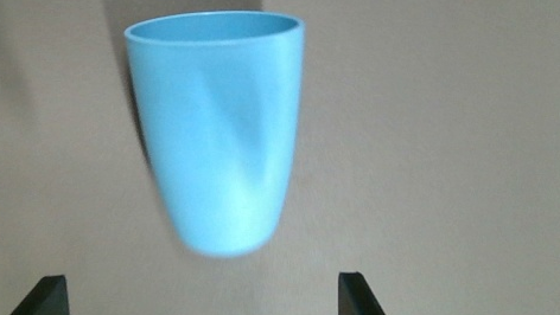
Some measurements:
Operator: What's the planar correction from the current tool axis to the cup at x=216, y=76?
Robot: right 0.4cm; up 7.2cm
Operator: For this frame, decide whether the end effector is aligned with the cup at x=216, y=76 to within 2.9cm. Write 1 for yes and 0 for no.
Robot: 0
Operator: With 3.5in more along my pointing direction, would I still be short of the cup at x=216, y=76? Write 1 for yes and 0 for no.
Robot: 0
